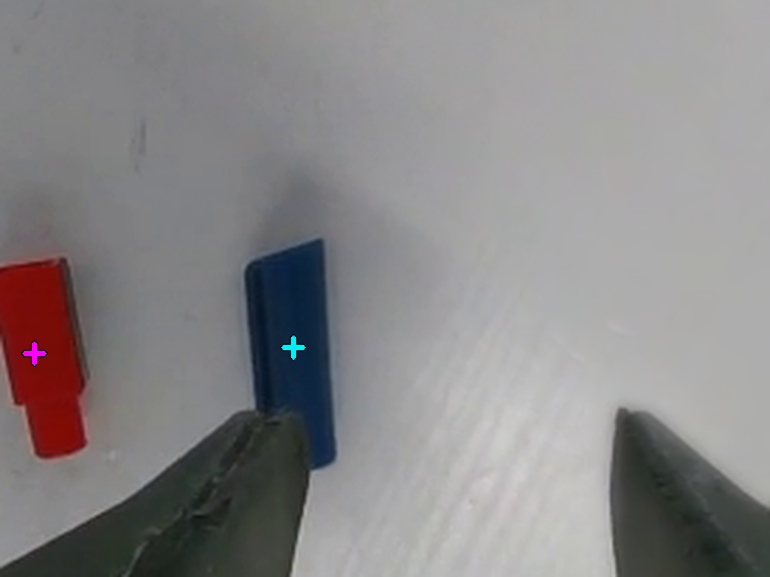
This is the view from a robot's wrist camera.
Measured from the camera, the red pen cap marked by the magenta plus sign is 0.184 m away.
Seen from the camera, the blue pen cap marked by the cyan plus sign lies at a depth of 0.196 m.
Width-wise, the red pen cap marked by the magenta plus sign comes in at 0.012 m.
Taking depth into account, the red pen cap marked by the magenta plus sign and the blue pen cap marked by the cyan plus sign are 0.043 m apart.
